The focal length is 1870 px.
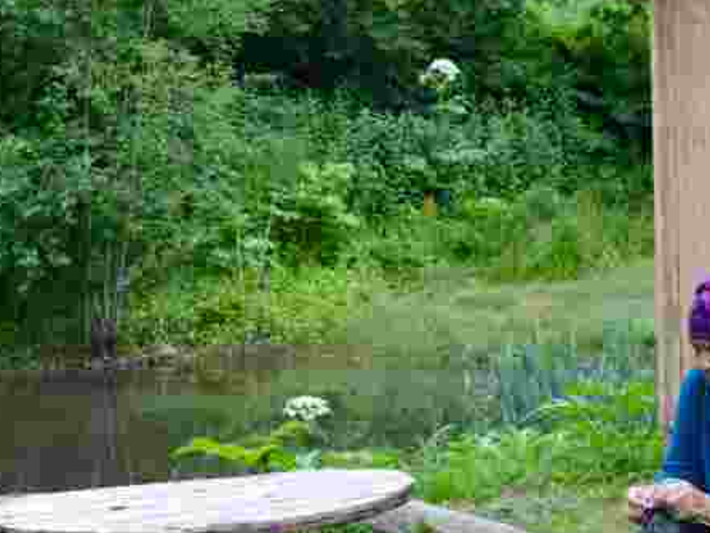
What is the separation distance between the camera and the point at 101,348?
17761 mm

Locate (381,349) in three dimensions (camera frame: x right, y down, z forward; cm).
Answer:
(25, 78, 1749)

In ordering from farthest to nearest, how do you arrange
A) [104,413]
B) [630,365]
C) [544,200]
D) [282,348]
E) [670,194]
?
[544,200], [282,348], [104,413], [630,365], [670,194]

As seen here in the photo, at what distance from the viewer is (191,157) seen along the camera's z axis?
17513mm

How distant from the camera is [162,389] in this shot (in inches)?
639

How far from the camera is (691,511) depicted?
4.75 meters

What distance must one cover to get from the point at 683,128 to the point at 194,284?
1127cm

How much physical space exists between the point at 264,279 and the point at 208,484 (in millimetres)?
12968

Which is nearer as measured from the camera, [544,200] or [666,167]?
[666,167]

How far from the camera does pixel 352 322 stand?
19.0 meters

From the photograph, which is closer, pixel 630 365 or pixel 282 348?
pixel 630 365

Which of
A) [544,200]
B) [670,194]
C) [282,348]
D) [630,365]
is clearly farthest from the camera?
[544,200]

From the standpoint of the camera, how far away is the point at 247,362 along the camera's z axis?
57.5ft

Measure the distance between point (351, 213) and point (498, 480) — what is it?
12257mm

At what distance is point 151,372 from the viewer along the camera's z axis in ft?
56.6

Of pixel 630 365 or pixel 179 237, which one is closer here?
pixel 630 365

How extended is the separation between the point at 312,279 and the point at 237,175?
1888 mm

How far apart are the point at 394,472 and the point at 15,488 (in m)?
6.17

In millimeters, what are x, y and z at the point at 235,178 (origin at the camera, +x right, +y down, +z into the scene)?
(-1196, -882, 18762)

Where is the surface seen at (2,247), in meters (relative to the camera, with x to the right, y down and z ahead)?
(-3.16, -0.17, 16.71)

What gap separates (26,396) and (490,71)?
10701mm

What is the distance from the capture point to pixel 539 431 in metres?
11.0

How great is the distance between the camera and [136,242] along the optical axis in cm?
1762
